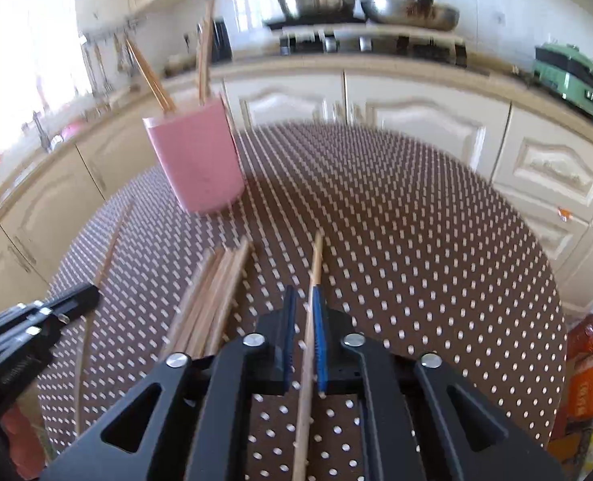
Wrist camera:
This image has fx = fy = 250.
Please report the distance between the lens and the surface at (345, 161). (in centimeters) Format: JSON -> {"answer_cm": 28.8}
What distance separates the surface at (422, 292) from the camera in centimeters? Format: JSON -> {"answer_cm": 16.0}
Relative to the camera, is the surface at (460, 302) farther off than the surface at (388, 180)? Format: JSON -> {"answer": false}
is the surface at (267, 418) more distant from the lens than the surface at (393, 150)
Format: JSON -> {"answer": false}
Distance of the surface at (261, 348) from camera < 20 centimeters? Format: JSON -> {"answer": true}
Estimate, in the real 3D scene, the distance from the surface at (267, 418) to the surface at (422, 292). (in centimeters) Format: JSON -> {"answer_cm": 13.4}
